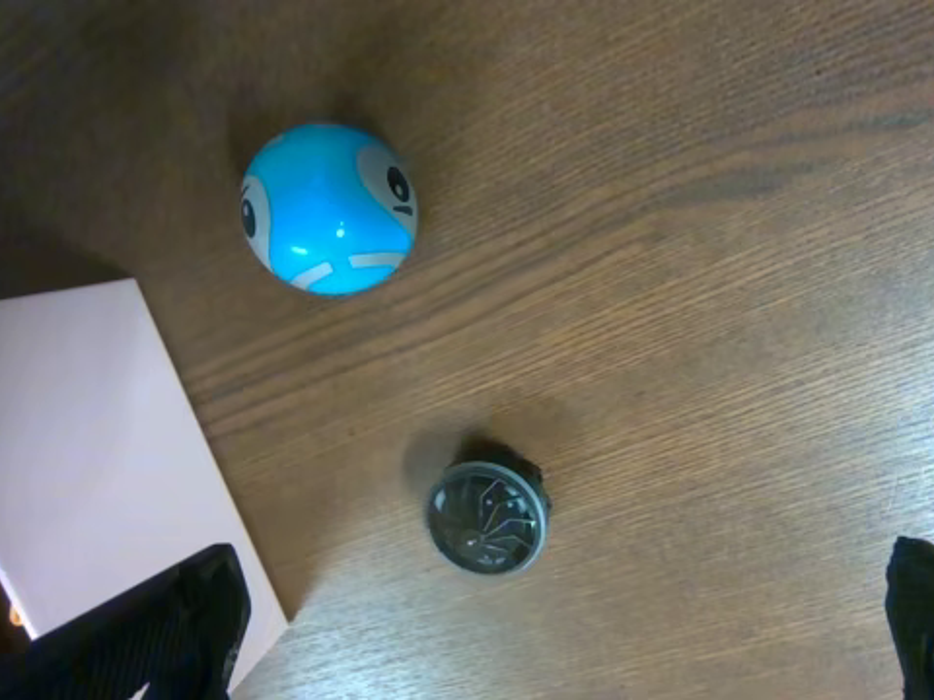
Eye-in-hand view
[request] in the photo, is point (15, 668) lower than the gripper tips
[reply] yes
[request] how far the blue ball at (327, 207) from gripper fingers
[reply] 154 mm
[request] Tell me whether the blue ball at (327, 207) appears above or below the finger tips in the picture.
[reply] above
